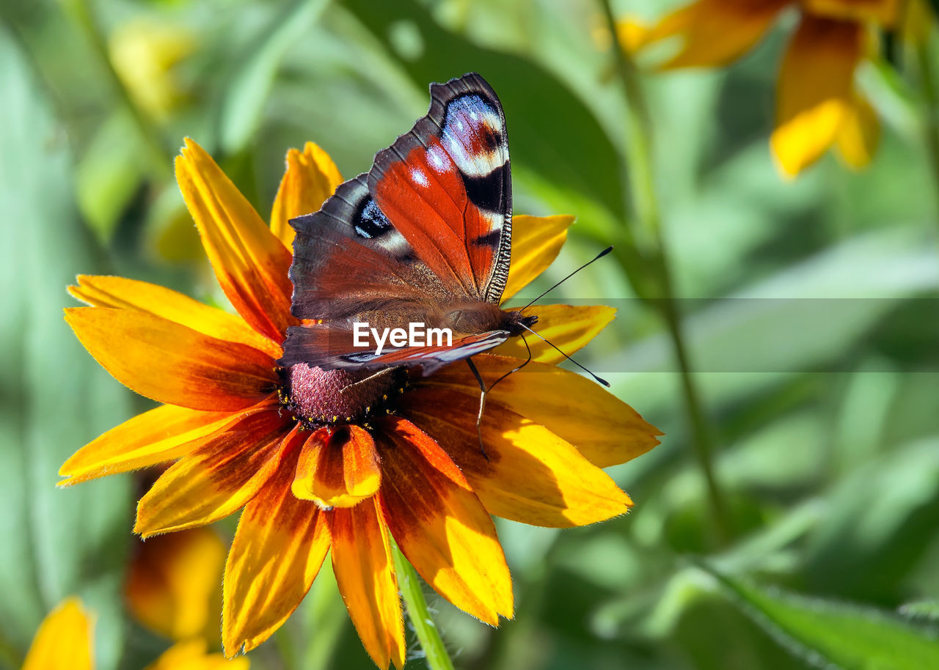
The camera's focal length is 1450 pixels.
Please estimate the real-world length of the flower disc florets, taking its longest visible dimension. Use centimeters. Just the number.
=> 1.7
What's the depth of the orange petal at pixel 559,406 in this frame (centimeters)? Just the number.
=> 20.4
